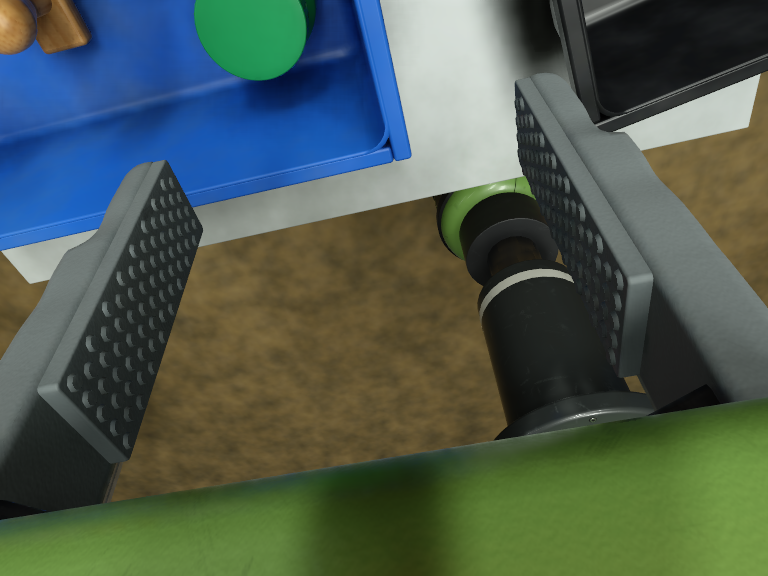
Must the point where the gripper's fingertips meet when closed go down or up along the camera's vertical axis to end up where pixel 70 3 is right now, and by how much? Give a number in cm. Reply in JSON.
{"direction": "up", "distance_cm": 13.9}

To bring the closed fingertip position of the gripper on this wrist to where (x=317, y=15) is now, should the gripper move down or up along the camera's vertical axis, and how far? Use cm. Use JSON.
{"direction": "up", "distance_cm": 14.3}

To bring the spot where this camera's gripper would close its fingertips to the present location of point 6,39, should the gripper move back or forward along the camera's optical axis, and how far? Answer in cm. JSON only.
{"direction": "forward", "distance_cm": 15.3}

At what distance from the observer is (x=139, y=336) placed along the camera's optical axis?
0.360 feet

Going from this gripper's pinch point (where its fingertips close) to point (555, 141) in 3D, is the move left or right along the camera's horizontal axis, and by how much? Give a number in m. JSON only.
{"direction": "right", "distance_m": 0.042}

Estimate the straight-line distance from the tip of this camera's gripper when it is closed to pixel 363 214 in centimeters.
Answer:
127.8

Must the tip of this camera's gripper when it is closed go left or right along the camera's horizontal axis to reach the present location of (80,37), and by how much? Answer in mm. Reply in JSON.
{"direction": "left", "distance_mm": 179}

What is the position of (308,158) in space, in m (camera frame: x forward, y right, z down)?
(0.306, -0.041, -0.070)

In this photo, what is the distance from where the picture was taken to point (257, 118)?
35.1 cm

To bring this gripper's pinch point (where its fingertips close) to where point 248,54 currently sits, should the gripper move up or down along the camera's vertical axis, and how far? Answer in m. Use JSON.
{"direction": "up", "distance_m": 0.094}

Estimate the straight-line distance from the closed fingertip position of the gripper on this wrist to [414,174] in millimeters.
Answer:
316

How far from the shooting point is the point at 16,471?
78 millimetres

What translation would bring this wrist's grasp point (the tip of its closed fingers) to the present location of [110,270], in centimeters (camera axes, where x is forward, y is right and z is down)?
(-3.7, -4.2, 3.1)

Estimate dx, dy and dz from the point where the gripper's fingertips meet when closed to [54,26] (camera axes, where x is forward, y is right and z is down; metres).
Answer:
(0.203, -0.192, -0.126)

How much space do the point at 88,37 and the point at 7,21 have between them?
6.8cm

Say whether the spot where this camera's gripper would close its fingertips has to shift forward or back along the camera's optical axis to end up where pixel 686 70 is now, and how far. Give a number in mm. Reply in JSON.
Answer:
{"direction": "forward", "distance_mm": 169}

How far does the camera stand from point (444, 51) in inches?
15.28

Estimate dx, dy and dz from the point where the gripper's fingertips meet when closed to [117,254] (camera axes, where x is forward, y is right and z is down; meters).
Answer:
(-0.033, -0.042, 0.027)
